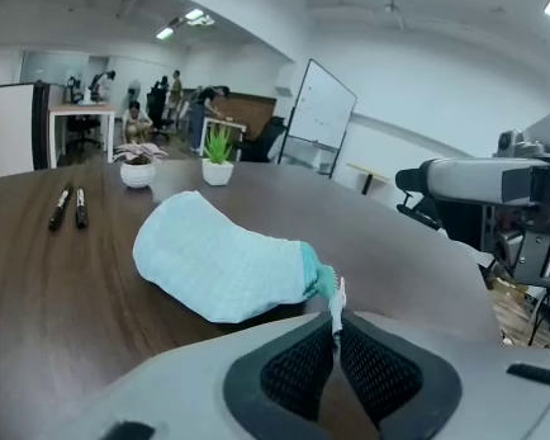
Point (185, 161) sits 53.1 cm from the camera.
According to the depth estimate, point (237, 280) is 18.4 cm from the camera.
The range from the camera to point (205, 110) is 328.4 cm.
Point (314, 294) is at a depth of 19.8 cm.
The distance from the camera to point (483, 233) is 11.6 cm.
